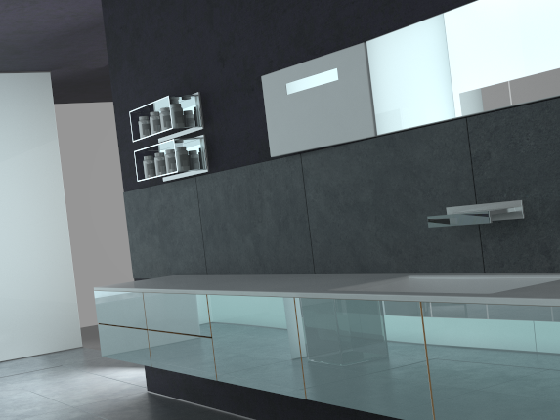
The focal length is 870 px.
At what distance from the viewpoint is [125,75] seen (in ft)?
25.1

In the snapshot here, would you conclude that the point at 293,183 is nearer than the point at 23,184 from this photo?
Yes

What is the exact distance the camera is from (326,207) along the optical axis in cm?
539

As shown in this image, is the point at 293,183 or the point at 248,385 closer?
the point at 248,385

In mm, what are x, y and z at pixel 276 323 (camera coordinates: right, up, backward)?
(-22, -611, -4655)

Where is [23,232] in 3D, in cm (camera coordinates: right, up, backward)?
(-339, -30, -1122)

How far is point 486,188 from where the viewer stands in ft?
14.2

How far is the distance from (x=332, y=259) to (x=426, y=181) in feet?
3.18

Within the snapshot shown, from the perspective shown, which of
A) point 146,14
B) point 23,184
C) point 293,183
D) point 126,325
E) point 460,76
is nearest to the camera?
point 460,76

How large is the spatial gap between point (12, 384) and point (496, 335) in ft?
22.9

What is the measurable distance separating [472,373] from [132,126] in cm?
427

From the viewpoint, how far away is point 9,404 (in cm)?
796

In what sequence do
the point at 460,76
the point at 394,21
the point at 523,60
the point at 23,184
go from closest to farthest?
the point at 523,60
the point at 460,76
the point at 394,21
the point at 23,184

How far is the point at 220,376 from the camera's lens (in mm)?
5219

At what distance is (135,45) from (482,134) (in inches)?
157

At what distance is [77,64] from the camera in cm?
1142

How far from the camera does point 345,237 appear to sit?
527cm

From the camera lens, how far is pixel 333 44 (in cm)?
522

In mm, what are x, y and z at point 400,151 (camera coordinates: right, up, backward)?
(650, 316, -4805)

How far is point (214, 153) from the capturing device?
6499mm

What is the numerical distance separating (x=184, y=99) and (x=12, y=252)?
555 cm

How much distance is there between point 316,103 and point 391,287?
4.23ft

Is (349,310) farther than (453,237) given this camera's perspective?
No
